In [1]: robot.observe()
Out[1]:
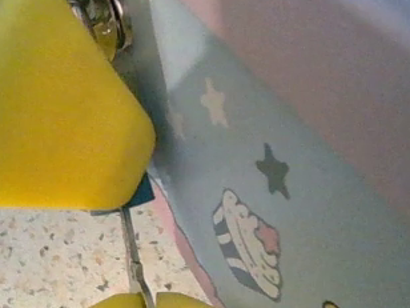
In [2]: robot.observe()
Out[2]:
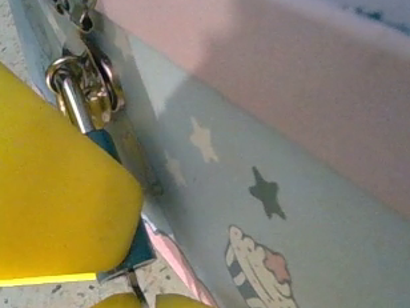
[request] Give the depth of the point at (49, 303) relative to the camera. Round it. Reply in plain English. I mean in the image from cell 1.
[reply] I'd say 16 centimeters.
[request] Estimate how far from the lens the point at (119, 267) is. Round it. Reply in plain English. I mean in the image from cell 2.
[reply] 8 centimeters from the camera.
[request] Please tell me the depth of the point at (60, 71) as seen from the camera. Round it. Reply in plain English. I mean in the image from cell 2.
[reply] Estimated at 10 centimeters.
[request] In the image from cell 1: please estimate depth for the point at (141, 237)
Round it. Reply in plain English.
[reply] Maybe 16 centimeters.
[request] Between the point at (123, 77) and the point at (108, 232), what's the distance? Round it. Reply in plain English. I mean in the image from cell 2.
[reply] Best guess: 3 centimeters.
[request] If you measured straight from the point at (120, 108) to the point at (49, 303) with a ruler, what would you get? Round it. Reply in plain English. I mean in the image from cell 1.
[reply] About 10 centimeters.
